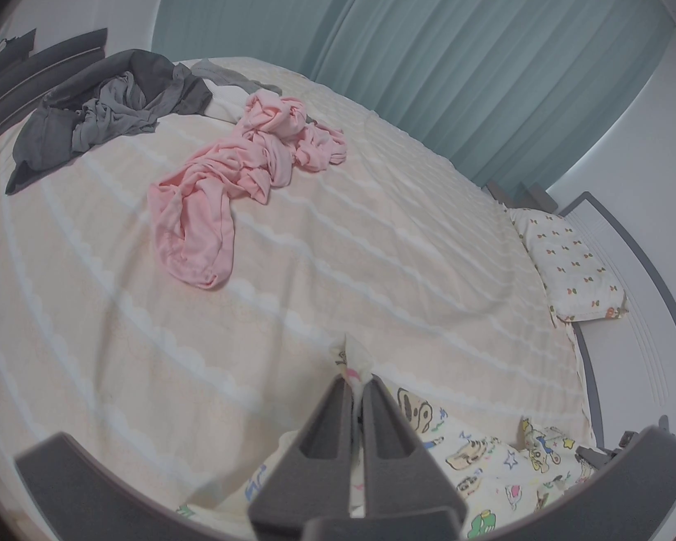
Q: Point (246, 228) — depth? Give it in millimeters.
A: about 234 mm
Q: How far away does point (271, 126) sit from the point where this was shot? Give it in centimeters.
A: about 25.8 cm
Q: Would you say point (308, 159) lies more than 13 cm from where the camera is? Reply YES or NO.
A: YES
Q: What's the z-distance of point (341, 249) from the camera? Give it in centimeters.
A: about 27.1 cm
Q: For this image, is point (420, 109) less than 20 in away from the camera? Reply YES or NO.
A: NO
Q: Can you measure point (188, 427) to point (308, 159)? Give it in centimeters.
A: about 37.2 cm
